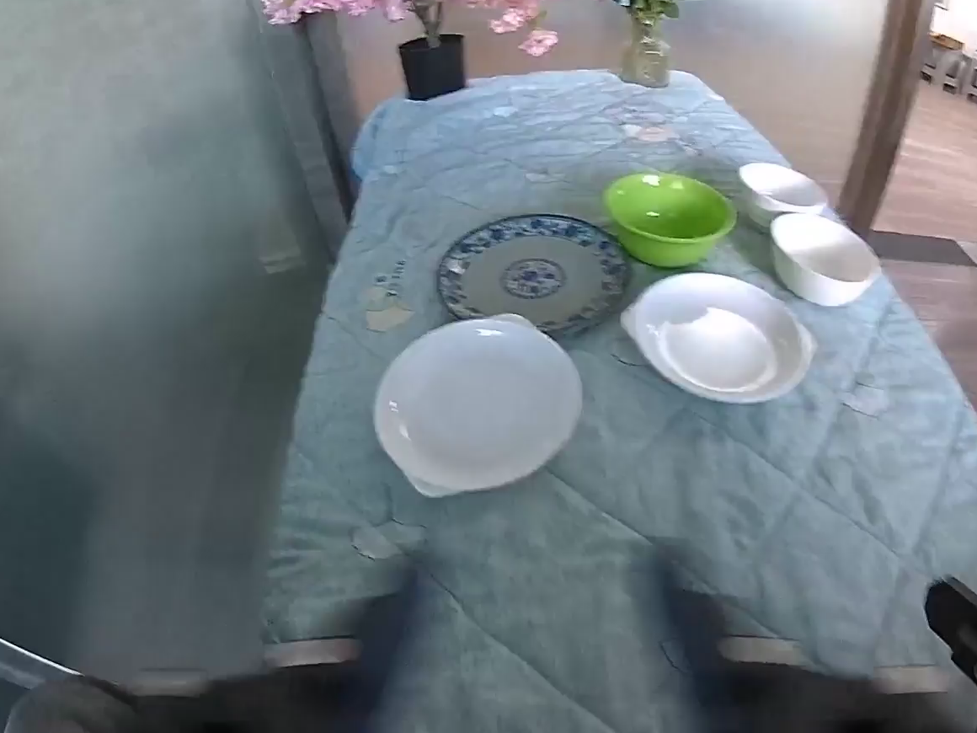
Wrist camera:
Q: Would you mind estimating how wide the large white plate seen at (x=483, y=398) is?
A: 0.148 m
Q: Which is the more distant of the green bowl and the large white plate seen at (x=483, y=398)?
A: The green bowl
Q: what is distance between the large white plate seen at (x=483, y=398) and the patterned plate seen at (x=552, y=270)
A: 0.162 m
